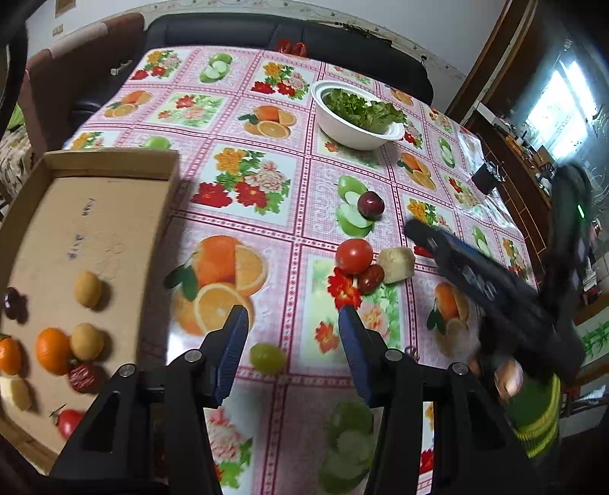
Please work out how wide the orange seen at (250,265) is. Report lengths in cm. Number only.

2.6

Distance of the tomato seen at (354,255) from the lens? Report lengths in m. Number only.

0.189

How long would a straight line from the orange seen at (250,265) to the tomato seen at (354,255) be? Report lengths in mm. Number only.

85

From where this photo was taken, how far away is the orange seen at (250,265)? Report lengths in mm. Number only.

190

